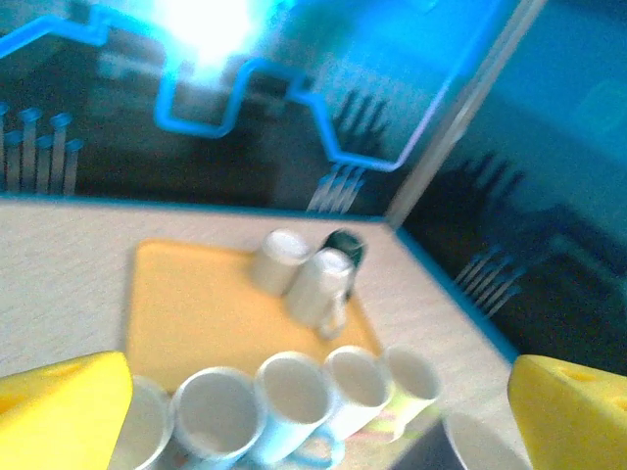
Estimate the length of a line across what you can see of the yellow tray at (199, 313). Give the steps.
Actual span ≈ 38.0 cm
Edge pixels: (130, 312), (375, 337)
Span in pixels = √((375 − 130)² + (337 − 312)²) = 246 px
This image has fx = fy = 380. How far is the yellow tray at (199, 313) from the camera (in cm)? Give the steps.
Depth = focal length × actual span ÷ span in pixels = 380 × 38.0 ÷ 246 = 58.7 cm
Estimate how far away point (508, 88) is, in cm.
84.7
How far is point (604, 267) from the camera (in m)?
0.701
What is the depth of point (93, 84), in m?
0.548
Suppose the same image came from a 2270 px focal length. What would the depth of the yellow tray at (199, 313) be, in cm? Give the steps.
Depth = focal length × actual span ÷ span in pixels = 2270 × 38.0 ÷ 246 = 350.7 cm
